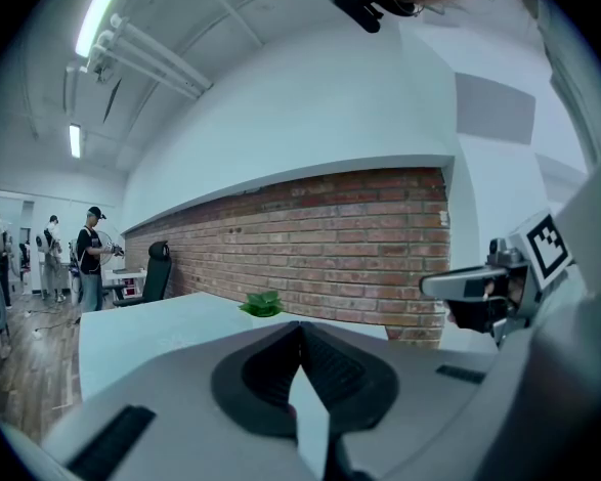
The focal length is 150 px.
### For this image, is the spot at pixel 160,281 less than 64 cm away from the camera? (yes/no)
no

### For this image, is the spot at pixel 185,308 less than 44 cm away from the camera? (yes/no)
no

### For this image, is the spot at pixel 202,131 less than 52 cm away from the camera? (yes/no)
no

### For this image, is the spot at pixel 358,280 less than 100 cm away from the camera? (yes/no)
yes

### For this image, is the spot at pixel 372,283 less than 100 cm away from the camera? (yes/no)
yes

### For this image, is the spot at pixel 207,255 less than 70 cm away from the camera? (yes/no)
no

